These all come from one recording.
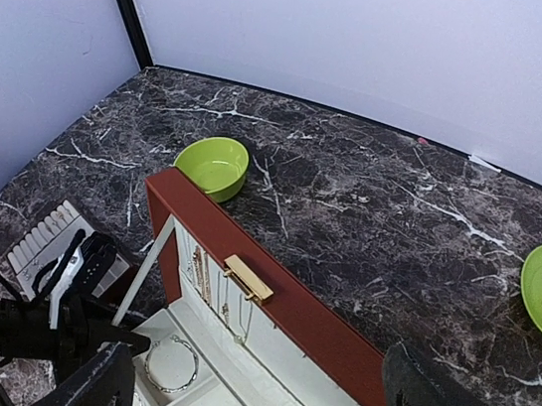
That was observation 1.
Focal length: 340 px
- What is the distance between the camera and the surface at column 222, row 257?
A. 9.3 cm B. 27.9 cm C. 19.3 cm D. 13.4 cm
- C.
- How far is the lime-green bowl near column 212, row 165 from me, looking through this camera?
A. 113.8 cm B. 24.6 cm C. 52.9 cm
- C.
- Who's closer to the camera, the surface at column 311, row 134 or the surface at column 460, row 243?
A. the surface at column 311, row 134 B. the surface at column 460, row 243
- B.
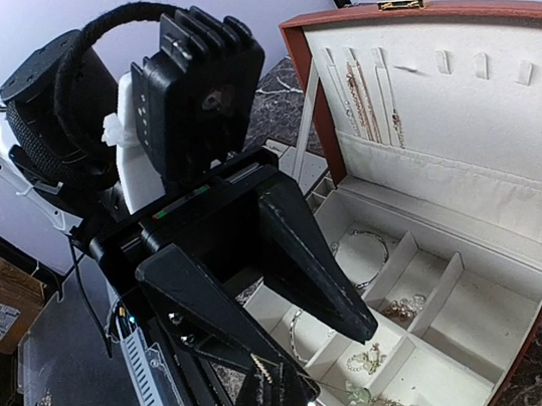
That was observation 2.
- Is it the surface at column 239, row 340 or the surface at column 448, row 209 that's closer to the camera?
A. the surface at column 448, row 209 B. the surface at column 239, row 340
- B.
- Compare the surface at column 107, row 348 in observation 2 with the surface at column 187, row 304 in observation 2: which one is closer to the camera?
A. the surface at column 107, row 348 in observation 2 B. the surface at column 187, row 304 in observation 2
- B.
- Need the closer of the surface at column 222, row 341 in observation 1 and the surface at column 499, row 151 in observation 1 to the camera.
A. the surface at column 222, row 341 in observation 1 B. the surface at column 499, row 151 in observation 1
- A.
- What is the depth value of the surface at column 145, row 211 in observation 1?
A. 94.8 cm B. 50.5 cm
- B.
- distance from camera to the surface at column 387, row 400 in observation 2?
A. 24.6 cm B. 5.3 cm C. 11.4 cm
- A.
